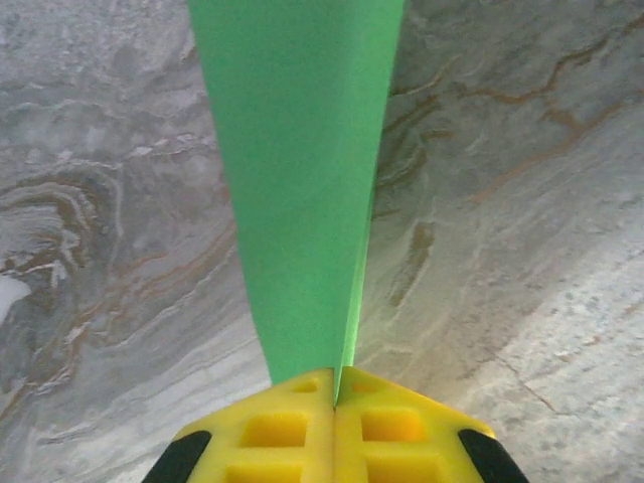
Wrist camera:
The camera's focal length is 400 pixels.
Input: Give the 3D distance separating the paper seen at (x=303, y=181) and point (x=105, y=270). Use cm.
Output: 7.6 cm
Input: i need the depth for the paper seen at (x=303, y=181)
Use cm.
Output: 11.5 cm
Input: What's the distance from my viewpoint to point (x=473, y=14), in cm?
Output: 10.8 cm
